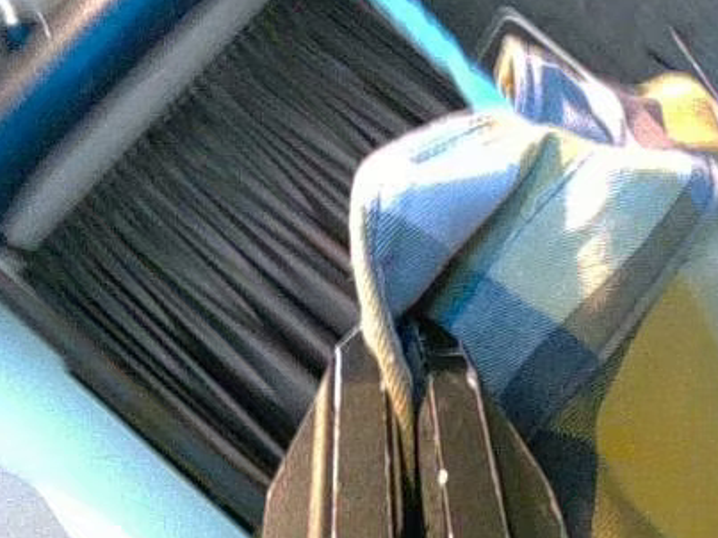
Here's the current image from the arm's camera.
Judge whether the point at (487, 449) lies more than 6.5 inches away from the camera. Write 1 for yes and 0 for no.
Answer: 0
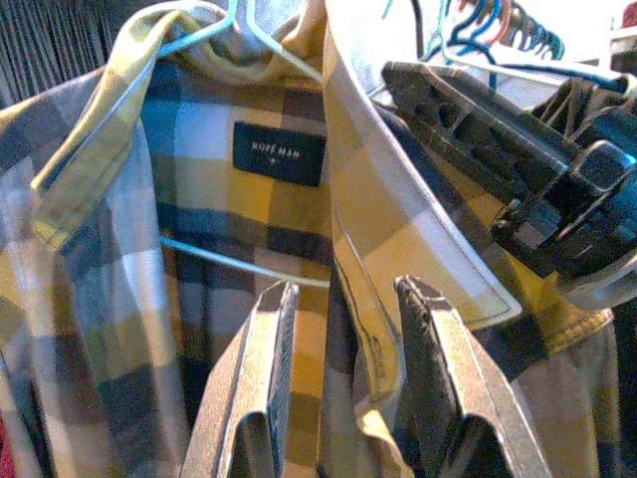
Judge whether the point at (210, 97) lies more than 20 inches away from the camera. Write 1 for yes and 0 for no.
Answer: 0
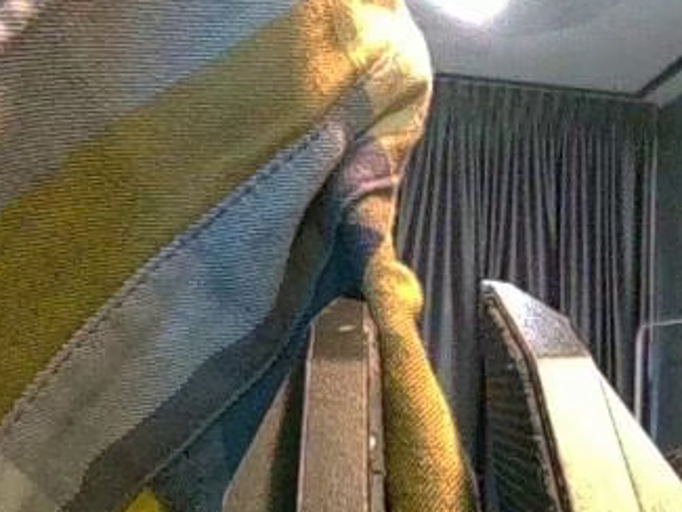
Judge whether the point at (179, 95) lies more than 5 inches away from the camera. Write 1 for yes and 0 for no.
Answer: 0
